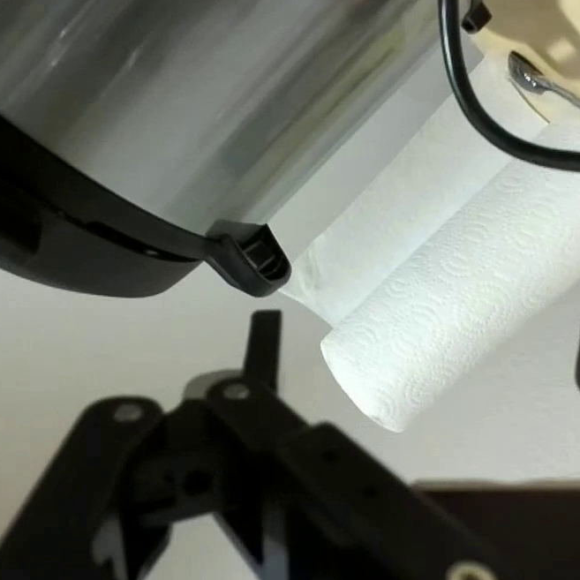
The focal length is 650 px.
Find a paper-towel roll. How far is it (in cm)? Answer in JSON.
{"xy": [546, 219], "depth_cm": 48.7}
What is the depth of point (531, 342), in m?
0.73
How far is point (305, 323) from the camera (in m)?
0.86
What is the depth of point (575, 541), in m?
0.09
